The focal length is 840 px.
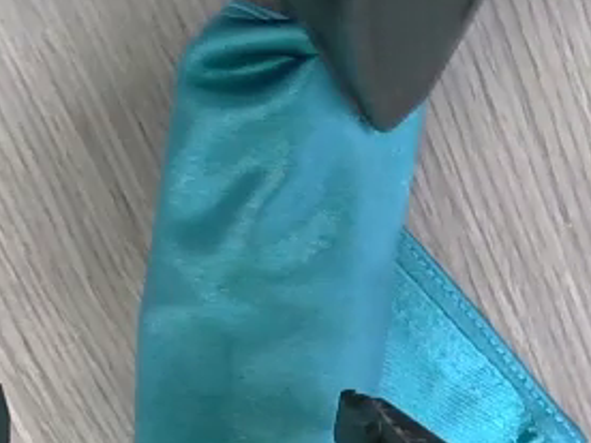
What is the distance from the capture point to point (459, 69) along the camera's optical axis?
0.19 meters

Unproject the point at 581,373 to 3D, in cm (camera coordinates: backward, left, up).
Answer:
(-20.6, -6.7, -3.7)

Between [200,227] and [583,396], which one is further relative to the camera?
[583,396]

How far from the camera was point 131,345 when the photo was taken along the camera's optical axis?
18.8 cm

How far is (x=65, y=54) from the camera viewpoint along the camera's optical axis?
17.6 cm

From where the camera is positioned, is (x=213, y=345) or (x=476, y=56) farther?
(x=476, y=56)

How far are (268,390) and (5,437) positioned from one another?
0.05 metres

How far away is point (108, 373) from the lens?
0.615 ft

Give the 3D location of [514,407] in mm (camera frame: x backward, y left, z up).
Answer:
(-204, -52, -45)

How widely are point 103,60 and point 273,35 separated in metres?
0.04

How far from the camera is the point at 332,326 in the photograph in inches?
6.53

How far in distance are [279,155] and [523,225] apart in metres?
0.07

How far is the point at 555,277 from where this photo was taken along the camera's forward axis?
20.1cm

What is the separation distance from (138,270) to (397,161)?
6.1cm

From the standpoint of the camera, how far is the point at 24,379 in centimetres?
18.5

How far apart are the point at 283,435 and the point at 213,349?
0.073 ft

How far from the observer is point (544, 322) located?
0.664 ft

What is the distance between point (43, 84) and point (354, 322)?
0.08 meters

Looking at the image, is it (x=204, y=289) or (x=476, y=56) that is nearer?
(x=204, y=289)

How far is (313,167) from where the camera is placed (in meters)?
0.16

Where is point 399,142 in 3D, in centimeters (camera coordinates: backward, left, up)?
(-17.1, -2.0, 1.5)

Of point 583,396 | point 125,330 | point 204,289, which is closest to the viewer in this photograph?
point 204,289

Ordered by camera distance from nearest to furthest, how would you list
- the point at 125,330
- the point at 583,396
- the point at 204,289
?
the point at 204,289, the point at 125,330, the point at 583,396
